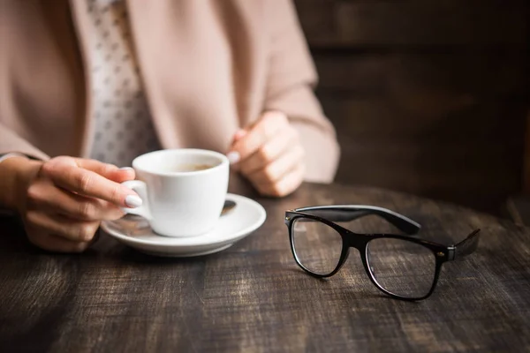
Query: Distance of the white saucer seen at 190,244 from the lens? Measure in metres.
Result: about 0.759m
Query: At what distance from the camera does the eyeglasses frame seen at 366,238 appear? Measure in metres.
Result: about 0.740m
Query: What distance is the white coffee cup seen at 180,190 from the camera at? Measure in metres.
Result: about 0.774m
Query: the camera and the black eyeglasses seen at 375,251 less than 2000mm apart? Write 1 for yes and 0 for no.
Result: 1
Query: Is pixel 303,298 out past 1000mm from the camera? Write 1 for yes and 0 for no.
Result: 0
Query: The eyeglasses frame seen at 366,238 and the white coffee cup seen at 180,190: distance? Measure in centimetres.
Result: about 16.1cm
